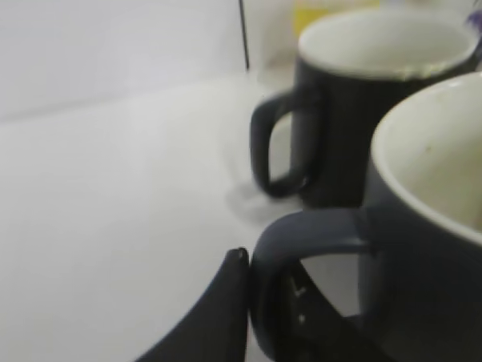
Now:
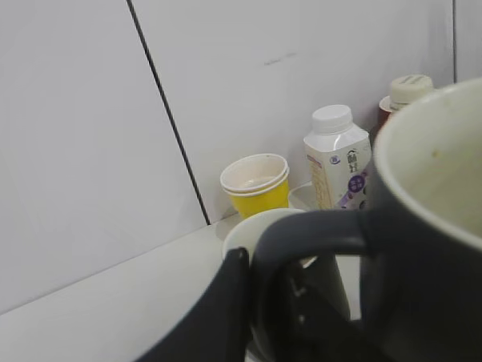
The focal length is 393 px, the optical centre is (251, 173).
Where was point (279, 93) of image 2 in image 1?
out of view
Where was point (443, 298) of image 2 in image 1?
on the gripper
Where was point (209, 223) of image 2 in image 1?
[249, 68]
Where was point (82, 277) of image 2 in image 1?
[79, 102]
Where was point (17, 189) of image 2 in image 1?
out of view
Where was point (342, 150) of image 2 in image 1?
out of view
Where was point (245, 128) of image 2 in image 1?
out of view
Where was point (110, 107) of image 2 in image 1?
out of view
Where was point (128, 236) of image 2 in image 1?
[143, 60]
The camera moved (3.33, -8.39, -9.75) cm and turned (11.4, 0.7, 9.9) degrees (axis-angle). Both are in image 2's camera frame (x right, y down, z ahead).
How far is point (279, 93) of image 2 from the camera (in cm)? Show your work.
Same point in image 1: out of view, so can't triangulate
Depth ≈ 47.0 cm
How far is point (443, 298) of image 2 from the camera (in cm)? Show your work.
Same point in image 1: it moves with the camera, so can't triangulate
Depth ≈ 7.0 cm
